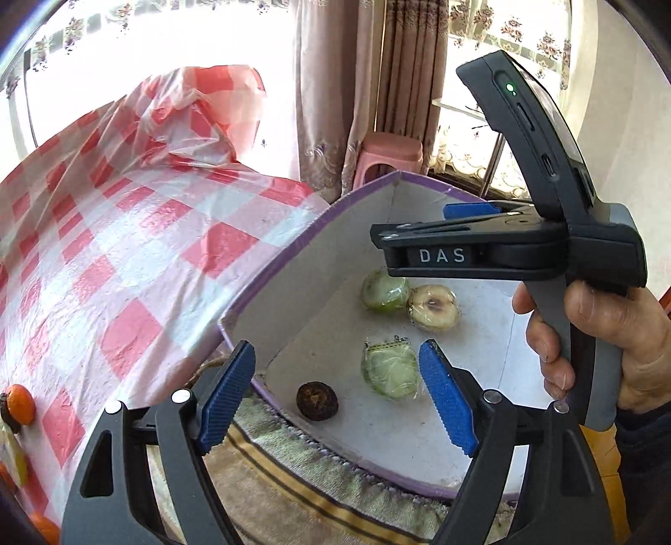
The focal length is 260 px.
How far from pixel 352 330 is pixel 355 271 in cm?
9.2

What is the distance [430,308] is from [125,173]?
0.567m

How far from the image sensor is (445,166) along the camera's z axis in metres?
1.598

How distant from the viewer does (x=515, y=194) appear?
140.3cm

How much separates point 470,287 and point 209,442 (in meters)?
0.362

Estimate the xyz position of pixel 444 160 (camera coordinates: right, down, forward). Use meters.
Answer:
(0.703, -0.773, 1.461)

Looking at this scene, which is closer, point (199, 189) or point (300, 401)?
point (300, 401)

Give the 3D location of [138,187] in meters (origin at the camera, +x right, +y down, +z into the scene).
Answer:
(-0.310, -0.142, 0.298)

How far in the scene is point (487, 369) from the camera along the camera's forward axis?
0.254 metres

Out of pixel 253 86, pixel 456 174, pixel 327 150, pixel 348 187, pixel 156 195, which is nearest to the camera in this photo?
pixel 156 195

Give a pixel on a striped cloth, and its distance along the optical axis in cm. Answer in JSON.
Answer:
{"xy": [302, 474], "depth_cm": 11.1}

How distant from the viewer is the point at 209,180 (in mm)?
293

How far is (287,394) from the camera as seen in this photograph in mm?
233

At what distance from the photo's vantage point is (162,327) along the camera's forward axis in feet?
0.509

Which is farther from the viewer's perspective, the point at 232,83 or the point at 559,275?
the point at 232,83

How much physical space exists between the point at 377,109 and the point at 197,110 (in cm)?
130.2

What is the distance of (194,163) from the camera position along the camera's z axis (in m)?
0.302

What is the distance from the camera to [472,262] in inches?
3.75
